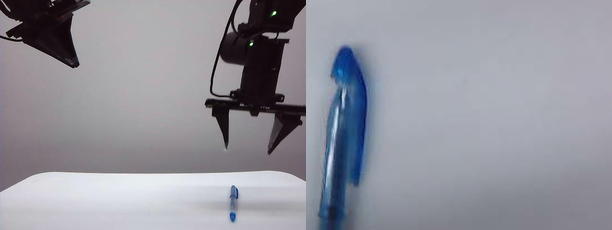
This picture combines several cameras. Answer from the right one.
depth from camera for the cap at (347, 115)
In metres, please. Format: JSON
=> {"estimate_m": 0.199}
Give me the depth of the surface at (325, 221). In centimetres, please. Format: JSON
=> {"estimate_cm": 20.2}
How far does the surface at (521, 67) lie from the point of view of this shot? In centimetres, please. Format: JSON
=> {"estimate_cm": 20.6}
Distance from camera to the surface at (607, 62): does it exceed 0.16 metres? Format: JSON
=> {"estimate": true}
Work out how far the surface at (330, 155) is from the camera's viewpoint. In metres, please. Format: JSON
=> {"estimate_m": 0.201}
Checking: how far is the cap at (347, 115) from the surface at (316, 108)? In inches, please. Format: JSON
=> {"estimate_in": 0.6}
